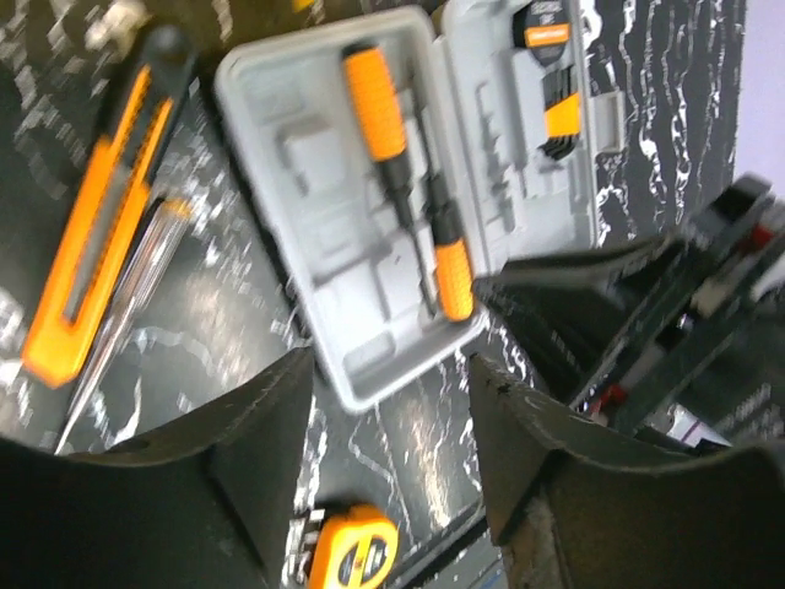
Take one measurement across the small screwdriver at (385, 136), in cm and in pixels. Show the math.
Real size ≈ 16.1 cm
Opposite edges: (358, 43), (436, 309)
Size in the image = √((436 - 358)² + (309 - 43)²) = 277 px
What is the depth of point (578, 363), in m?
0.211
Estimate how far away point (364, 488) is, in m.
0.336
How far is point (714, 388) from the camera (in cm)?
16.8
